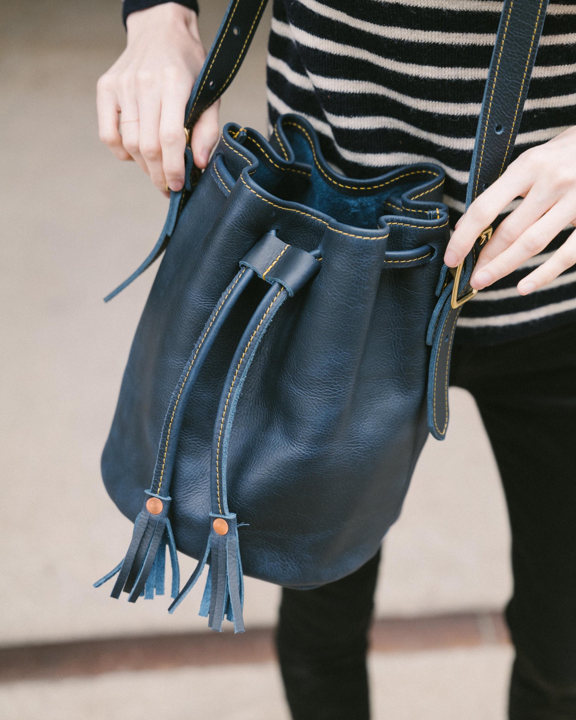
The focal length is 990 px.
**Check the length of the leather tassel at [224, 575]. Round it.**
Probably 7 cm.

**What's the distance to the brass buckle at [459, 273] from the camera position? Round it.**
55 cm from the camera.

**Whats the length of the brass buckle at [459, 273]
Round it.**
I'd guess 5 cm.

